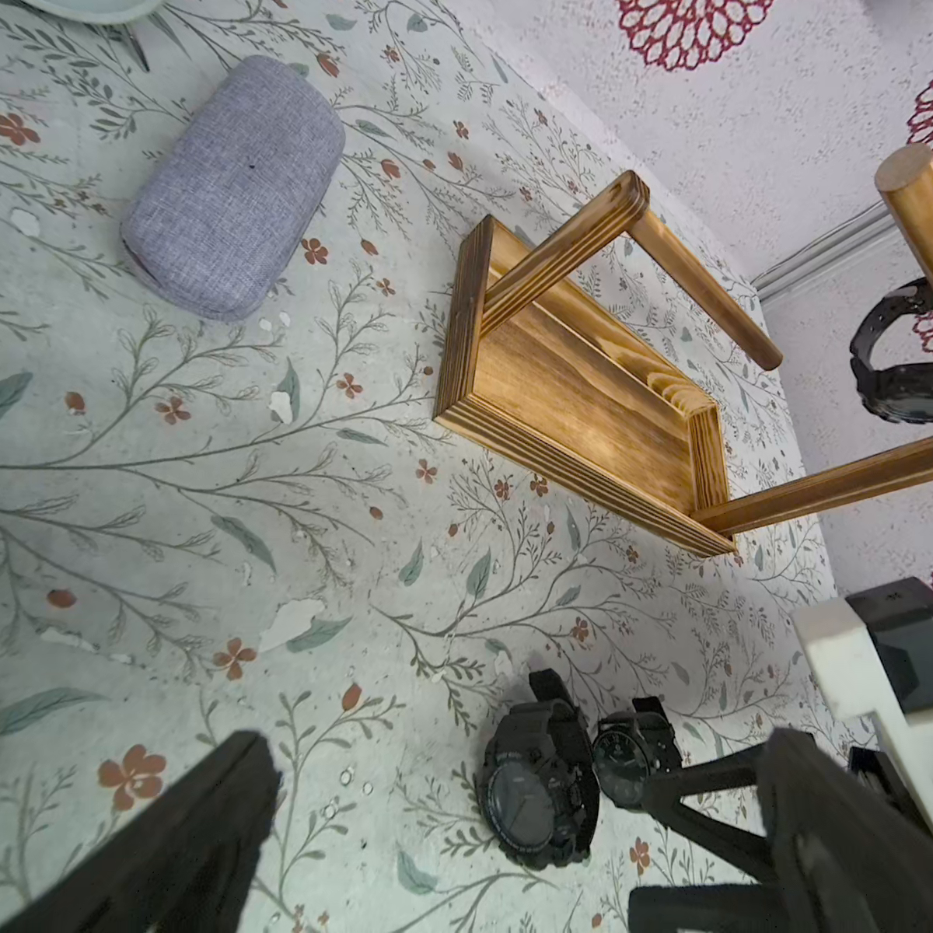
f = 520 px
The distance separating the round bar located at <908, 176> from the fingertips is 23.1 cm.
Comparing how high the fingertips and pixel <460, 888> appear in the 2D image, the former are higher.
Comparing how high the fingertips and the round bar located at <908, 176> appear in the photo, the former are lower.
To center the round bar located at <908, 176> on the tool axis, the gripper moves 14.3 cm right and 8.9 cm up.
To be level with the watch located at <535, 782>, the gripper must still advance 10.5 cm.
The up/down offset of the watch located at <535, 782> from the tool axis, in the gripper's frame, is 16.7 cm down.
